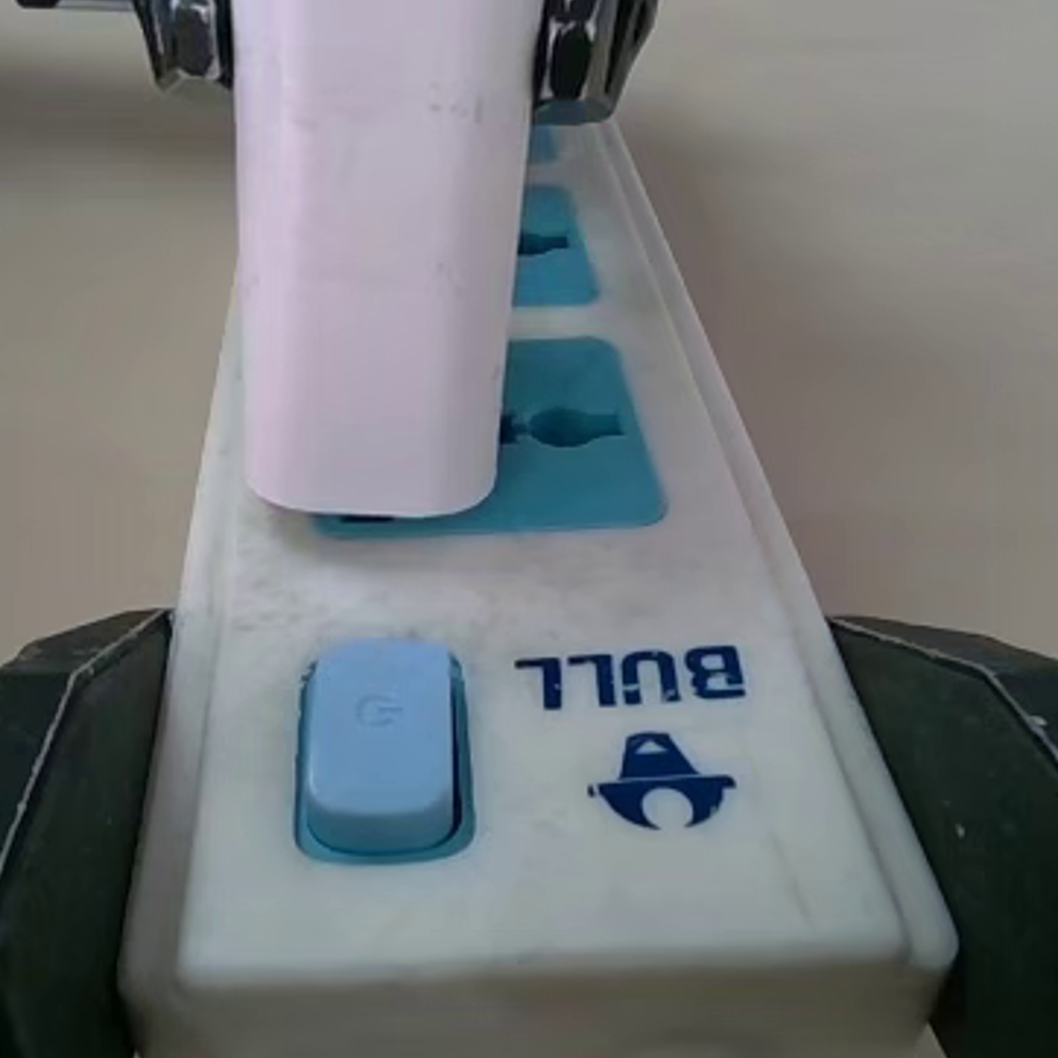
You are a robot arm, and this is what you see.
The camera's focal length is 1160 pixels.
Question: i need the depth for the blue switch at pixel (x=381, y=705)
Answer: 0.084m

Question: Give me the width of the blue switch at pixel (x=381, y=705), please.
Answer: 0.011m

